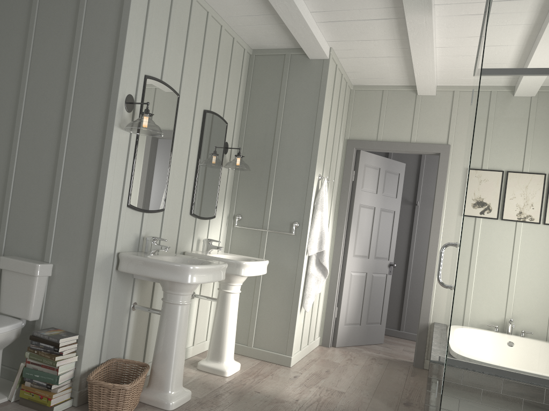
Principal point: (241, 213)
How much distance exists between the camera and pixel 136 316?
10.5ft

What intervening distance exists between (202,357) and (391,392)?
5.07 feet

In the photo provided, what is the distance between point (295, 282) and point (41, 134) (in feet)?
7.63

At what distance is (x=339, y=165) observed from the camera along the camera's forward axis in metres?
4.95

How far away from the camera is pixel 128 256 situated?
112 inches

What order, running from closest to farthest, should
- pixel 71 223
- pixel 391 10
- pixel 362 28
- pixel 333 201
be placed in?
pixel 71 223
pixel 391 10
pixel 362 28
pixel 333 201

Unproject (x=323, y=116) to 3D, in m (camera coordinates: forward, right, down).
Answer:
(4.12, 0.72, -0.84)

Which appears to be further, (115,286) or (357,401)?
(357,401)

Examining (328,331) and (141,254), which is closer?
(141,254)

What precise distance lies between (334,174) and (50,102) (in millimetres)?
2836

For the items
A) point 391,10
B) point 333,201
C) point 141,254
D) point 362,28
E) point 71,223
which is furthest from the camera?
point 333,201

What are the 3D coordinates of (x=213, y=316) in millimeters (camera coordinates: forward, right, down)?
(4300, -257, 942)

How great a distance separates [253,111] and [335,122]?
840 millimetres

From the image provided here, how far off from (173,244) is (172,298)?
67 centimetres

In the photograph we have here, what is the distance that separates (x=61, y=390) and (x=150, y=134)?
5.15 ft

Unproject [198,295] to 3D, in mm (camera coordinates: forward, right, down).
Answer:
(3858, -353, 671)

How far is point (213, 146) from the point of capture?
389 centimetres

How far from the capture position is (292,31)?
11.9 feet

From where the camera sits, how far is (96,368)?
2785mm

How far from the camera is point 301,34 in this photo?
3669 mm

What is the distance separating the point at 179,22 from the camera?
3.27 meters

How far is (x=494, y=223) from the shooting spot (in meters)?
1.89

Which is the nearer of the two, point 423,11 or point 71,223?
point 71,223
